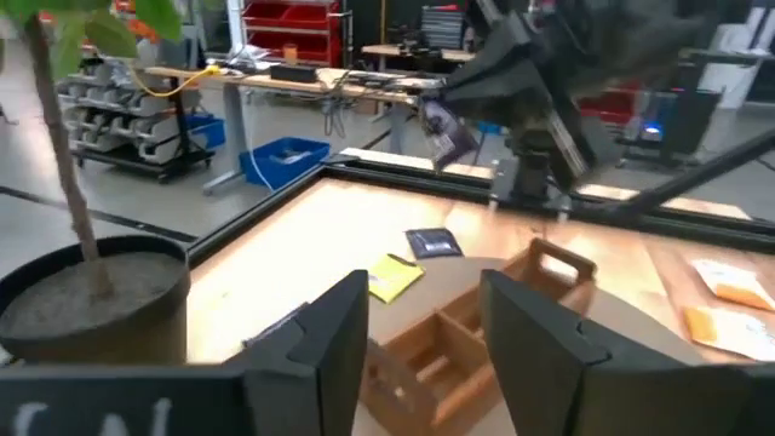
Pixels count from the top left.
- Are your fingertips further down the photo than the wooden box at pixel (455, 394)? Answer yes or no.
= no
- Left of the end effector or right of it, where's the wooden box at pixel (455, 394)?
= right
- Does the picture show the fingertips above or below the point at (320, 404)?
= above
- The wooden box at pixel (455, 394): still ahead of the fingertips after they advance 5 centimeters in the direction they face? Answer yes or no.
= yes
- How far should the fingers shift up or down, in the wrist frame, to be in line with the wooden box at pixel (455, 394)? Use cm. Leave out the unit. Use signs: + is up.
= -14.1
